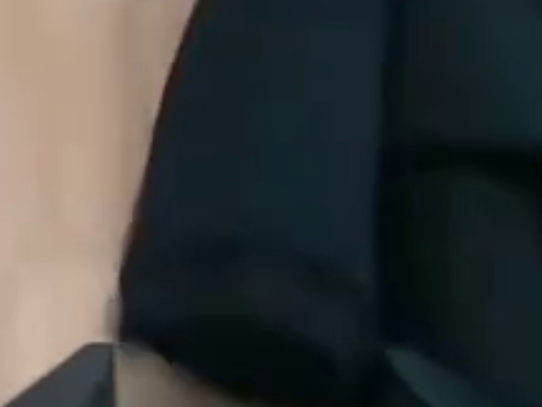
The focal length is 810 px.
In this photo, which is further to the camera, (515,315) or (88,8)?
(88,8)

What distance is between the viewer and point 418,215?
13.5cm

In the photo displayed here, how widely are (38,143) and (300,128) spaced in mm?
47

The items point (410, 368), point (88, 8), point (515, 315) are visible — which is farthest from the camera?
point (88, 8)

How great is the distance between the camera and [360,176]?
0.414 feet

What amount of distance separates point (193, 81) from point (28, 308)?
0.148 ft

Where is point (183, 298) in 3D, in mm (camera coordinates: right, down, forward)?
(-12, 13, 110)

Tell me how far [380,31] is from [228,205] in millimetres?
54

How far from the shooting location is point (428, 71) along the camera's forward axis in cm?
15.2

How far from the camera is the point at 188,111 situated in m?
0.129

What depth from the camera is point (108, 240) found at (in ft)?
0.425

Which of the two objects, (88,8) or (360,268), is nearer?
(360,268)

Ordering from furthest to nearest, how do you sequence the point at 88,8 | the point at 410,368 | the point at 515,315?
the point at 88,8
the point at 515,315
the point at 410,368

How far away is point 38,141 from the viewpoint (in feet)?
0.460

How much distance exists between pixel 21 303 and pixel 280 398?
0.138ft

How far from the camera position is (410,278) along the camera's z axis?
12.9 centimetres

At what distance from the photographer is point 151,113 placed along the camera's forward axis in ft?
0.484

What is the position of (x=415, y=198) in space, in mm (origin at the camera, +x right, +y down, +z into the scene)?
(23, -1, 137)

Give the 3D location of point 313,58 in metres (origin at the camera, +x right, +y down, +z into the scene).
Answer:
(0.006, -0.024, 0.136)

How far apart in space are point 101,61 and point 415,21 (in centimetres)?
6.0

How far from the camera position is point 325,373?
4.33 inches
